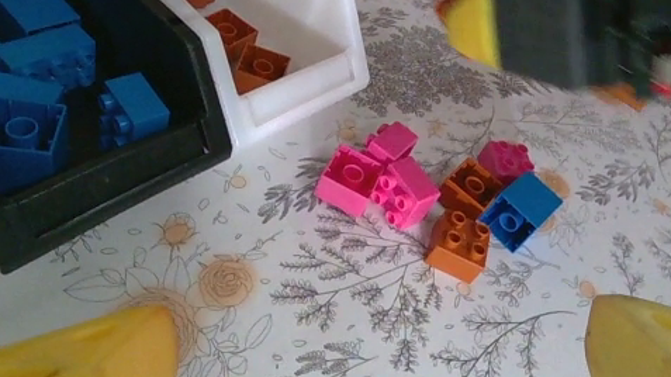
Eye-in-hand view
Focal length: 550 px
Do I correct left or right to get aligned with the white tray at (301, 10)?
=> That's left.
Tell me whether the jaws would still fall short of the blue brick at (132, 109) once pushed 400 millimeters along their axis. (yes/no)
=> no
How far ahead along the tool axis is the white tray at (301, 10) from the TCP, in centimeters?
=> I'd say 31.5 centimeters.
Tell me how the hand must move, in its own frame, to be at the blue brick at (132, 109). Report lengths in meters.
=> In the end effector's own frame, reaching the blue brick at (132, 109) takes a move of 0.121 meters to the left, 0.039 meters down and 0.179 meters forward.
